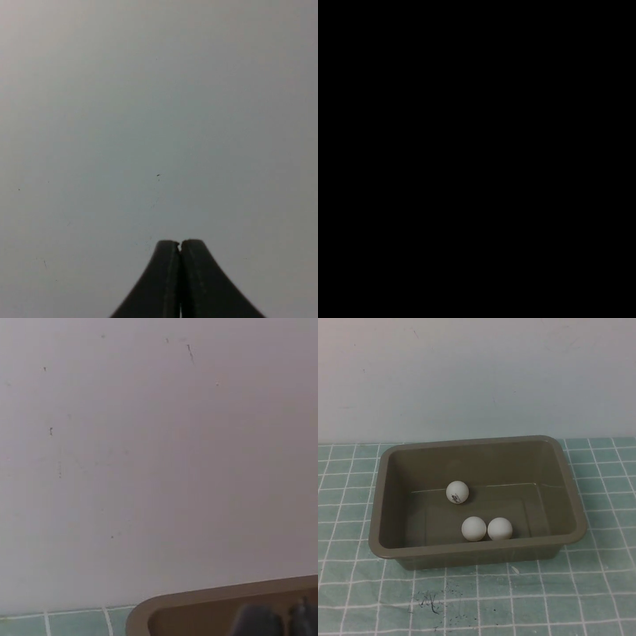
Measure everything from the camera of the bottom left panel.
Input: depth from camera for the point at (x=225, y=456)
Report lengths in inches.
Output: That's 24.1 in.
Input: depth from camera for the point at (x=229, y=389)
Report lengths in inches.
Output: That's 23.0 in.
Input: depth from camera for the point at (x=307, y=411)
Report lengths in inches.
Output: That's 23.8 in.
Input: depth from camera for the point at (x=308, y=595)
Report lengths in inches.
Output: That's 21.7 in.
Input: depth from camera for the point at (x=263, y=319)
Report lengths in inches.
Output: That's 21.9 in.
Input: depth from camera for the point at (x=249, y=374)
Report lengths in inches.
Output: That's 22.8 in.
